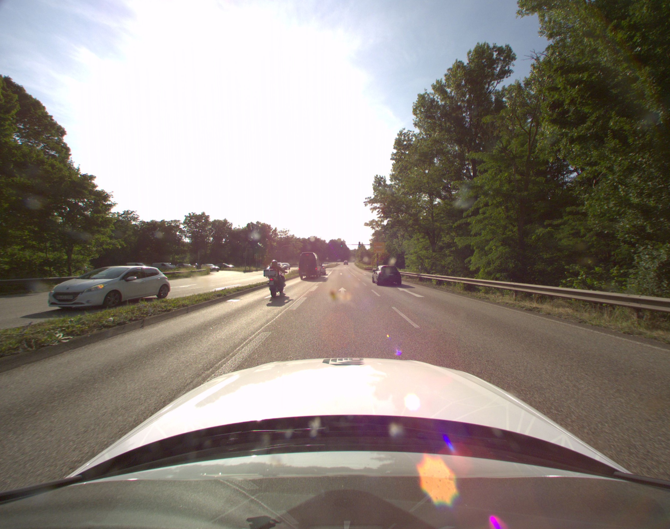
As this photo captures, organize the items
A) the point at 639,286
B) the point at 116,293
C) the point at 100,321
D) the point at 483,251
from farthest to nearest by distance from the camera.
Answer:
the point at 483,251 > the point at 116,293 > the point at 639,286 > the point at 100,321

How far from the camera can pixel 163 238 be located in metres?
65.9

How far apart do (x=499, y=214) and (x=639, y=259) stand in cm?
954

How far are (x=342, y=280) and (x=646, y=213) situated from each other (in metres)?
19.1

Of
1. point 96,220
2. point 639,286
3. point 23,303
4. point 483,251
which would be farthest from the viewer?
point 96,220

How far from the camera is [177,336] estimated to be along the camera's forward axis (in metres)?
5.54

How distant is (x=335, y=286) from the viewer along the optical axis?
58.4 feet

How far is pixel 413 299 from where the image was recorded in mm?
10866

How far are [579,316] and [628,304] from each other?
3.24 feet

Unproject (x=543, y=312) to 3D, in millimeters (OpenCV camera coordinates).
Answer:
(6009, 1452, 7378)

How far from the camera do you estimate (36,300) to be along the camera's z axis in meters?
11.2

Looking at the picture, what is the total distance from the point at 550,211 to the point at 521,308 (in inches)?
980

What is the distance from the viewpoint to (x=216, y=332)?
19.0 ft

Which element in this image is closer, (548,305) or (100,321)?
(100,321)

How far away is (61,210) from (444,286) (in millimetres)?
29954

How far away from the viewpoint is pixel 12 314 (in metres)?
7.51

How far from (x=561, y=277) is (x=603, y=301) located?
287 inches

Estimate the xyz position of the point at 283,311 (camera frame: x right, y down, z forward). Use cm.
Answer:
(-185, 158, 823)

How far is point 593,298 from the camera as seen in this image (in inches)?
261

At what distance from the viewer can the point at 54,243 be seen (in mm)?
18103

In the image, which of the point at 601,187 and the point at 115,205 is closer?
the point at 601,187

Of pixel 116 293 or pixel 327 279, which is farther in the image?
pixel 327 279

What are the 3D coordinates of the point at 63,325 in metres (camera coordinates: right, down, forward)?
(-5.94, 1.33, 5.39)
